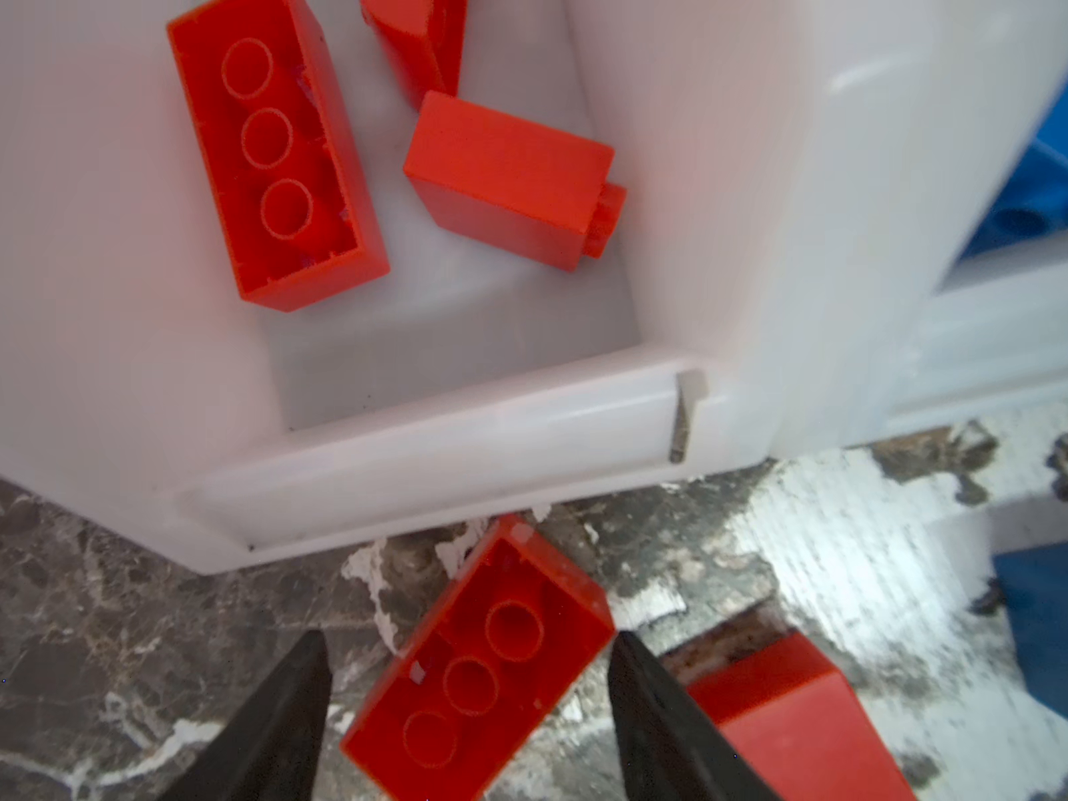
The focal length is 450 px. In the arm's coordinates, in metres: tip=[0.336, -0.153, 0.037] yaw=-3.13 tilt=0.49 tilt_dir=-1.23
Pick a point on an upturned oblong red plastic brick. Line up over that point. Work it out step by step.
Upturned oblong red plastic brick: pixel (477, 683)
Spot straight below the gripper: (470, 636)
Gap right in the image ≈ 0.001 m
Gap up in the image ≈ -0.010 m
Image right, in the arm's axes = (cos(yaw), sin(yaw)) = (cos(-3.13), sin(-3.13)) = (-1.000, -0.012)
Image up, in the arm's axes = (-sin(yaw), cos(yaw)) = (0.012, -1.000)
Move = gap right × image right + gap up × image up = 0.001 × (-1.000, -0.012) + (-0.010) × (0.012, -1.000) = (-0.001, 0.010) m
New position = tip + move = (0.336, -0.153) + (-0.001, 0.010) = (0.335, -0.143) m
Distance to move = √((-0.001)² + 0.010²) = 0.010 m
Lined up to begin with (within 0.02 m)? 0.010 < 0.02, so yes
